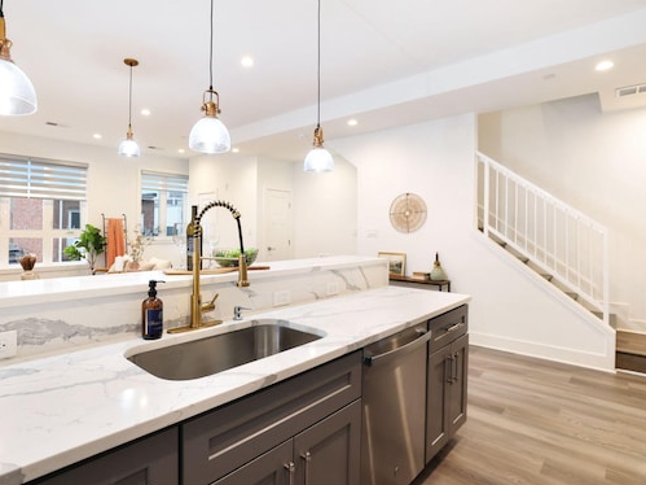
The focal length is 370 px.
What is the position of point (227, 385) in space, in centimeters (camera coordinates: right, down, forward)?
(-26, 39, 99)

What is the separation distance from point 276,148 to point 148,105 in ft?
7.35

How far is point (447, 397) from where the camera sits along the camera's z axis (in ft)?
7.12

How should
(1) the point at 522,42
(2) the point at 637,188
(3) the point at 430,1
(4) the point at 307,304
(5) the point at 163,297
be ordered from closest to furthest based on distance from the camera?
(5) the point at 163,297, (4) the point at 307,304, (3) the point at 430,1, (1) the point at 522,42, (2) the point at 637,188

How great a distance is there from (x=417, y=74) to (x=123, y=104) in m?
3.55

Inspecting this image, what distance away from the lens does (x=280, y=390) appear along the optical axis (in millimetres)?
1126

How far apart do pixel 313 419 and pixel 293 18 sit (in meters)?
2.78

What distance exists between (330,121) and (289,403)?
4130mm

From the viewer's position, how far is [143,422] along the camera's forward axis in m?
0.78

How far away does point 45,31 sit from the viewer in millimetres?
2757

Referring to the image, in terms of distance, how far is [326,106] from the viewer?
4.69 meters

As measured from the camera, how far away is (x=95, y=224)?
6337 mm

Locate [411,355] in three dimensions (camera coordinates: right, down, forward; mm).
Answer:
(404, 530, 1778)

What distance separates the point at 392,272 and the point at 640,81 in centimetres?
306

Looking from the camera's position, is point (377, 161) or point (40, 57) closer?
point (40, 57)

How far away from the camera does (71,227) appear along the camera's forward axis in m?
6.17

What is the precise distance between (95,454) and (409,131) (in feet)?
16.2

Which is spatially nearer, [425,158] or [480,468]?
[480,468]

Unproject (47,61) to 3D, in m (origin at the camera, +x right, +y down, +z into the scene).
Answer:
(-2.60, -1.70, 3.23)

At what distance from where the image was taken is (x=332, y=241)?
7047 mm

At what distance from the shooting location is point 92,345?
1289mm

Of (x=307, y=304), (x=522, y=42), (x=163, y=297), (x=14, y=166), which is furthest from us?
(x=14, y=166)

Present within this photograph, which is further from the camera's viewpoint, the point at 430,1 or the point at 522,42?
the point at 522,42
